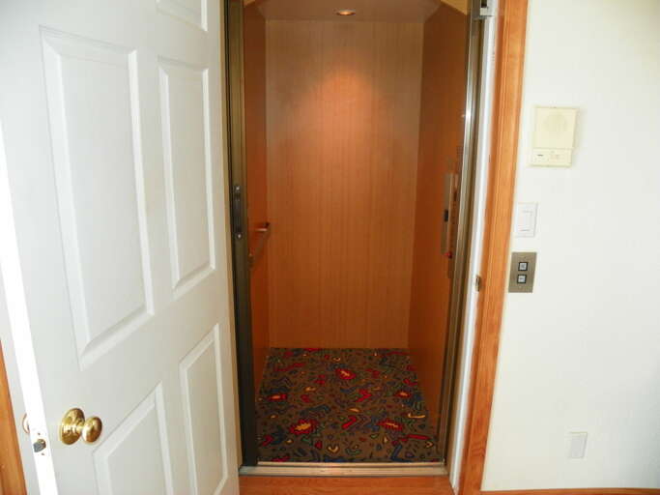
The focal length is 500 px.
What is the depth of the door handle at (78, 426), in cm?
92.2
